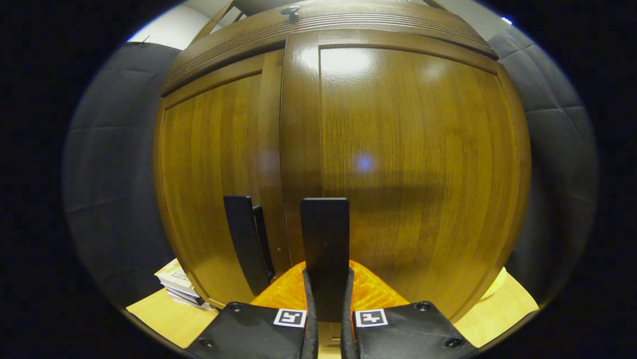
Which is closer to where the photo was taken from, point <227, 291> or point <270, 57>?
Point <270, 57> is nearer the lens.
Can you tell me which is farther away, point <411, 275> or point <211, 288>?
Point <211, 288>, by depth.
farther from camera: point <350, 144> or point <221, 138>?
Point <221, 138> lies farther out.
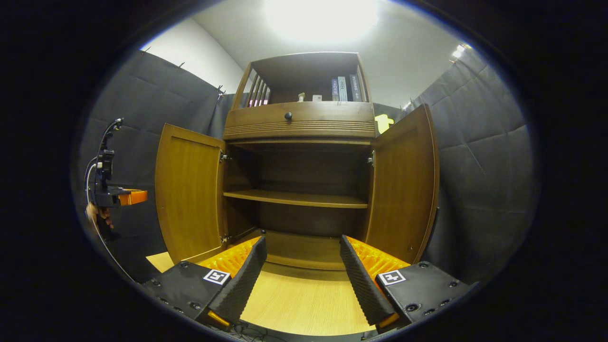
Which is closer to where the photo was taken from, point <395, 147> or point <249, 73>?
Point <395, 147> is nearer the lens.
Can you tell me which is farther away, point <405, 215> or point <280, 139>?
Point <280, 139>, by depth.
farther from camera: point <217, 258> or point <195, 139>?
Point <195, 139> lies farther out.
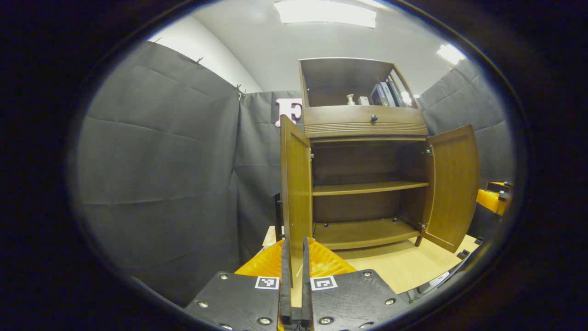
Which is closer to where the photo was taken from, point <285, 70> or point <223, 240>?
Point <223, 240> is nearer the lens.
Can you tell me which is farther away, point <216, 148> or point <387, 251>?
Point <216, 148>, by depth.
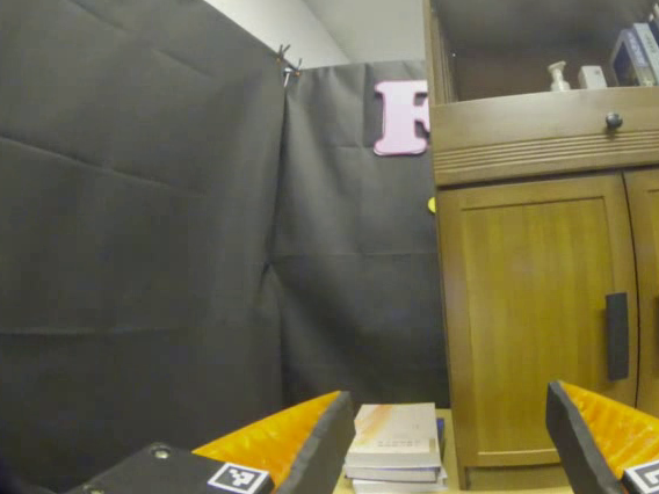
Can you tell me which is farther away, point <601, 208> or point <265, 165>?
Point <265, 165>, by depth.
